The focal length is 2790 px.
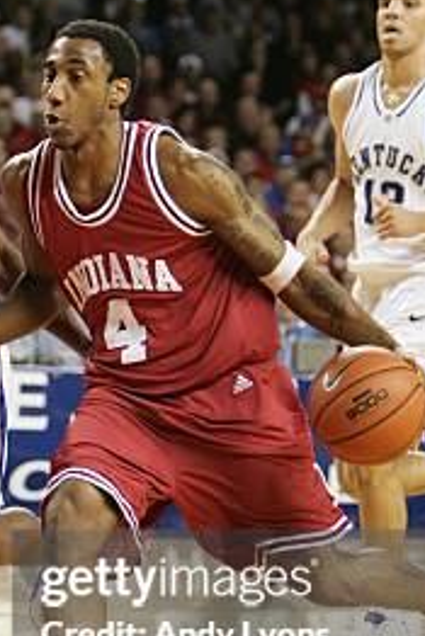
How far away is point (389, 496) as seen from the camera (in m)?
8.76

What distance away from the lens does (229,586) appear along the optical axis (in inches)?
454

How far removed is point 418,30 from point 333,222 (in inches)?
29.8

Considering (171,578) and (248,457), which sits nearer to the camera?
(248,457)

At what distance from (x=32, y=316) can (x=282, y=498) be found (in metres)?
0.73

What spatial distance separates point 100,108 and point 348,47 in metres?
20.0

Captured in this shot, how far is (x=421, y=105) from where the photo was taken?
9043 mm

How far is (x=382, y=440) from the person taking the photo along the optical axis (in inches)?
275

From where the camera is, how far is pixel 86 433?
6.31 m

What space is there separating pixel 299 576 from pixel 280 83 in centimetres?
1855

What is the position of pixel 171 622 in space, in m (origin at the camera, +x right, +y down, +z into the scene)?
(-0.16, 1.17, 10.70)

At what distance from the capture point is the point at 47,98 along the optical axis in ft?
20.5

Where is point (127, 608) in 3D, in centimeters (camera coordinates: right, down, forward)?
(-34, 115, 1102)

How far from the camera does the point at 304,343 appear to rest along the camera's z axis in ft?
51.5

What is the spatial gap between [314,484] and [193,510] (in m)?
0.33

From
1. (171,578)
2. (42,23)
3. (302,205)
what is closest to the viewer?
(171,578)

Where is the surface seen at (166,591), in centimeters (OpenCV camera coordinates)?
(-20, 116, 1183)

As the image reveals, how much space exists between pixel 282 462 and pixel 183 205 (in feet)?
2.24

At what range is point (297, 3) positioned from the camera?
26.7 m

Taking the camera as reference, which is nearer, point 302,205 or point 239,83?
point 302,205

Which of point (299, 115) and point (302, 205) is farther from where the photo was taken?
point (299, 115)

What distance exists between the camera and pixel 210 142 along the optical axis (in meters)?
20.4

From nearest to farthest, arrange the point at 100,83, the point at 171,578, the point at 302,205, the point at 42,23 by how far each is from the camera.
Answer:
the point at 100,83 < the point at 171,578 < the point at 302,205 < the point at 42,23
